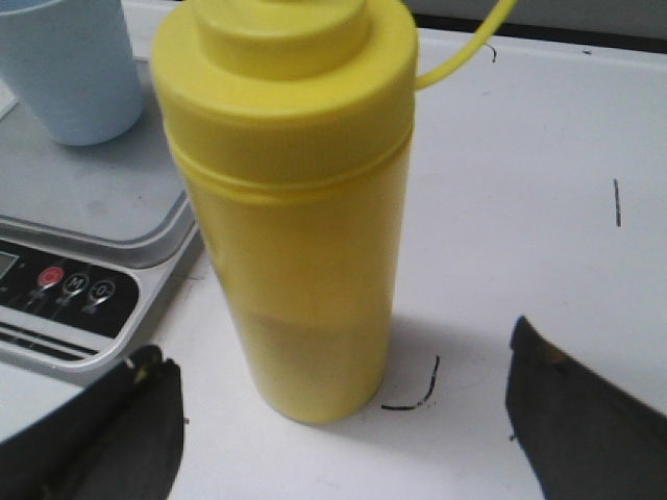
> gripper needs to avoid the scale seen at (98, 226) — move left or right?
Right.
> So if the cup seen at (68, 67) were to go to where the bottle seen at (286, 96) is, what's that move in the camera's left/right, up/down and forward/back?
114 millimetres right; 51 millimetres down; 139 millimetres back.
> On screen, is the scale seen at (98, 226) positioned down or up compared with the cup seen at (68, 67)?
Down.
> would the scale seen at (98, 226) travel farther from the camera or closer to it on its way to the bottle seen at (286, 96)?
Closer.
